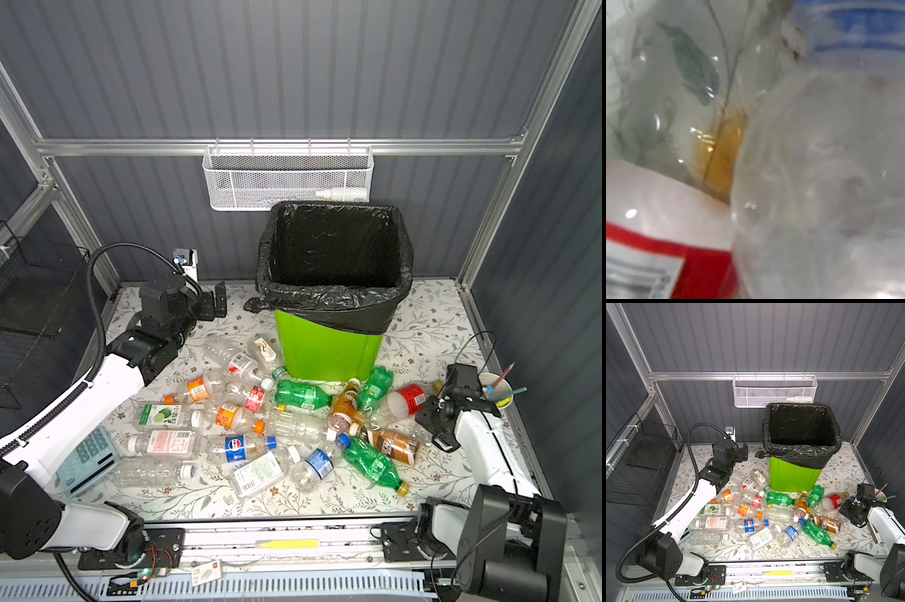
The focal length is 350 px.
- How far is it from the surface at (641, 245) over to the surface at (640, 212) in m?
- 0.006 meters.
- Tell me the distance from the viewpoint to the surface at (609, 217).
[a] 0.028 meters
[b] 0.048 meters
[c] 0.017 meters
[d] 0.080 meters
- d
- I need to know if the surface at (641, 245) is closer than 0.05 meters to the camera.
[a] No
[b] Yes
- a
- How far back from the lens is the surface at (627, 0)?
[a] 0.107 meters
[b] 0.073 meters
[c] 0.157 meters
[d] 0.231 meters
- c
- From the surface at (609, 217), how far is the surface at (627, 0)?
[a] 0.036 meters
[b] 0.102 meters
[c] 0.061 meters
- b
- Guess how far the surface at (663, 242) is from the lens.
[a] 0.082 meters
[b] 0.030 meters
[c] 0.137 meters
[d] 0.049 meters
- a
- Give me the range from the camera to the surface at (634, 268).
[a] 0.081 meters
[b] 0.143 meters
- a
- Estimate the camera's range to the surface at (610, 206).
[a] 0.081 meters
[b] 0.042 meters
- a
